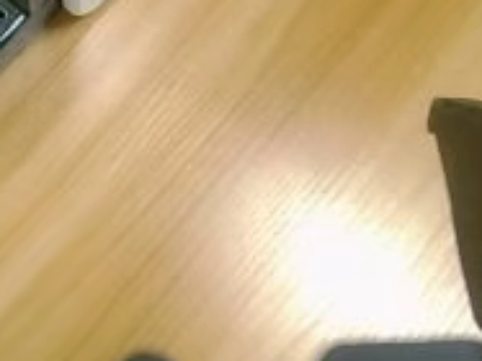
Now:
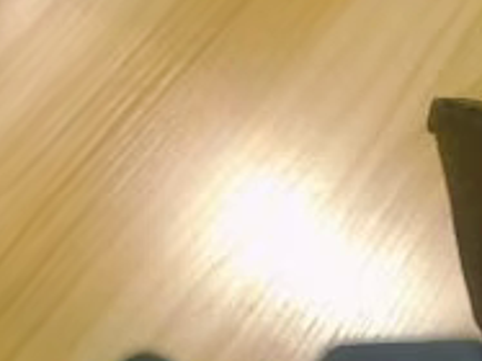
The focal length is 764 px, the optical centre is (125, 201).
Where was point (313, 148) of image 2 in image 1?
[390, 223]
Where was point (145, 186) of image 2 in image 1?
[227, 262]
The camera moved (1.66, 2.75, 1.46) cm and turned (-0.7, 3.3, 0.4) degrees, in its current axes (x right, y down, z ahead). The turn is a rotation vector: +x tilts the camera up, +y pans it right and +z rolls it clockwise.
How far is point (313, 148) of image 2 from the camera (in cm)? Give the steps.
Same point in image 1: (390, 223)
Lens distortion: small
With the camera's turn undone = (390, 223) rotated by (0.7, -3.3, -0.4) degrees = (342, 212)
Parallax in y = 212 - 148 = 64 px
Pixels from centre = 212 - 201 = 11 px
Depth = (focal length * move down - pixels from centre * move ahead) / parallax = (764 * 2.75 - 11 * 1.46) / 64 = (2101 - 16.06) / 64 = 2084.94 / 64 = 32.6 cm
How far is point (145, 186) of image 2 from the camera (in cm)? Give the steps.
Same point in image 1: (227, 262)
Lens distortion: small
With the camera's turn undone = (227, 262) rotated by (0.7, -3.3, -0.4) degrees = (183, 252)
Parallax in y = 252 - 186 = 66 px
Pixels from centre = 252 - 201 = 51 px
Depth = (focal length * move down - pixels from centre * move ahead) / parallax = (764 * 2.75 - 51 * 1.46) / 66 = (2101 - 74.46) / 66 = 2026.54 / 66 = 30.7 cm
